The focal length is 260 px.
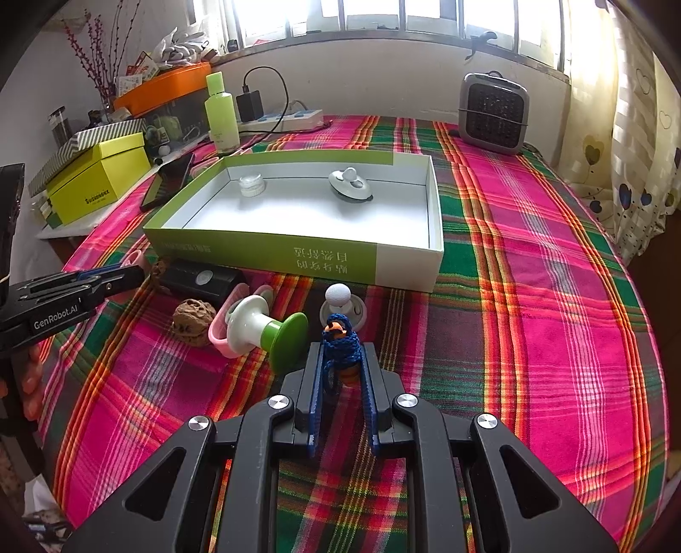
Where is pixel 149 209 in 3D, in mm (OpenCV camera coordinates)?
(-268, -108, 289)

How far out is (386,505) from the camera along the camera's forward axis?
3.33 inches

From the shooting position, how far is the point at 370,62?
441 millimetres

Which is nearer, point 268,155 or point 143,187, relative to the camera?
point 268,155

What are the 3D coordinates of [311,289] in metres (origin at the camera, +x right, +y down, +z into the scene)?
(-0.018, 0.002, 0.171)

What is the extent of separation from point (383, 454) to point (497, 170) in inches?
14.43

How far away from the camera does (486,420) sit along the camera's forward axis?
0.062 m

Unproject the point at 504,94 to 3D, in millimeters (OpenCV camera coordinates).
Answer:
(254, -293, 258)

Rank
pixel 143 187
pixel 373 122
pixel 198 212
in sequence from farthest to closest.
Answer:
pixel 373 122 > pixel 143 187 > pixel 198 212

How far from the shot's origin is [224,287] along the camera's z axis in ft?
0.492

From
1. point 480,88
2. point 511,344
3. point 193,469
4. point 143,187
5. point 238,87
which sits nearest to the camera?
point 193,469

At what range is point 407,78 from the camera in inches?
17.81

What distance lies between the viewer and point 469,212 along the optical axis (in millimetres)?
219

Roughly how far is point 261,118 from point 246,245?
43.1cm

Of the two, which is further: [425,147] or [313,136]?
[313,136]

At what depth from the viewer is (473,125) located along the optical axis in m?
0.321

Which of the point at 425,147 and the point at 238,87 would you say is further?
the point at 238,87

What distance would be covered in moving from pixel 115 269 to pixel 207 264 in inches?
3.13

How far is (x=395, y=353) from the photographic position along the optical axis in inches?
5.40

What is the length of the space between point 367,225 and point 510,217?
0.149 m

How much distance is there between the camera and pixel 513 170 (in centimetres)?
29.1

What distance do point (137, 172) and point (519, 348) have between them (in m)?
0.672

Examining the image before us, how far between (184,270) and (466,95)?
44.5cm
